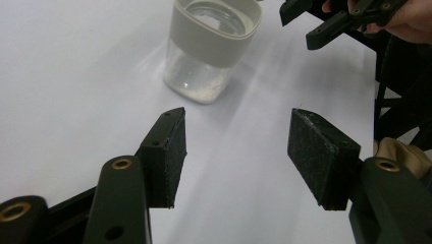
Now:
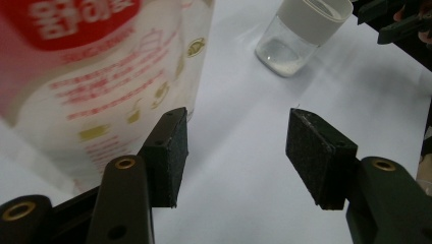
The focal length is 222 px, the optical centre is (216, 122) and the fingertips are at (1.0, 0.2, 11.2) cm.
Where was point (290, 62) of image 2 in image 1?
[207, 88]
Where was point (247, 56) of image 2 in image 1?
[154, 87]
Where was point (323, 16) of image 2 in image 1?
[223, 37]
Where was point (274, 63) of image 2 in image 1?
[189, 90]
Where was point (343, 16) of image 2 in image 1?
[254, 23]
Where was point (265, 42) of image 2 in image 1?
[170, 69]
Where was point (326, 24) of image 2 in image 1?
[231, 44]
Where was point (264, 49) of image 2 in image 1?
[172, 77]
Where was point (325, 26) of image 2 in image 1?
[230, 47]
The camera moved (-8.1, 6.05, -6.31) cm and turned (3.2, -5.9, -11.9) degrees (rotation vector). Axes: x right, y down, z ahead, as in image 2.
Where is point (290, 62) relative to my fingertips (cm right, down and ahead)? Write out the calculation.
Same point in image 1: (207, 88)
Lens distortion: small
Without the rotation = (207, 88) rotated by (-3.2, 5.9, 11.9) degrees = (236, 102)
Disparity in x = 236 − 290 = -54 px
Pixels from centre = 236 − 216 = 20 px
Depth = (focal length × move right − pixels from centre × move ahead) ÷ disparity = (222 × (-8.1) − 20 × (-6.31)) ÷ (-54) = (-1798.2 − (-126.2)) ÷ (-54) = -1672 ÷ (-54) = 31.0 cm
Right of the camera ≈ 10.5 cm
Down from the camera ≈ -8.4 cm
Offset = (right, down, depth) − fingertips = (10.5, -8.4, 31.0) − (1.0, 0.2, 11.2) = (9.5, -8.6, 19.8) cm
Is that point where the fingertips would close? no
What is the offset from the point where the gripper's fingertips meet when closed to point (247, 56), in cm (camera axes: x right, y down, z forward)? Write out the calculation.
Same point in image 1: (154, 87)
Lens distortion: small
Without the rotation = (154, 87) rotated by (-3.2, 5.9, 11.9) degrees = (185, 91)
Disparity in x = 185 − 247 = -62 px
Pixels from centre = 185 − 216 = -31 px
Depth = (focal length × move right − pixels from centre × move ahead) ÷ disparity = (222 × (-8.1) − (-31) × (-6.31)) ÷ (-62) = (-1798.2 − 195.61) ÷ (-62) = -1993.81 ÷ (-62) = 32.2 cm
Right of the camera = (x − centre x) × depth ÷ focal length = (247 − 216) × 32.2 ÷ 222 = 4.5 cm
Down from the camera = (y − centre y) × depth ÷ focal length = (56 − 122) × 32.2 ÷ 222 = -9.6 cm
Offset = (right, down, depth) − fingertips = (4.5, -9.6, 32.2) − (1.0, 0.2, 11.2) = (3.5, -9.8, 21.0) cm
Is that point where the fingertips would close? no
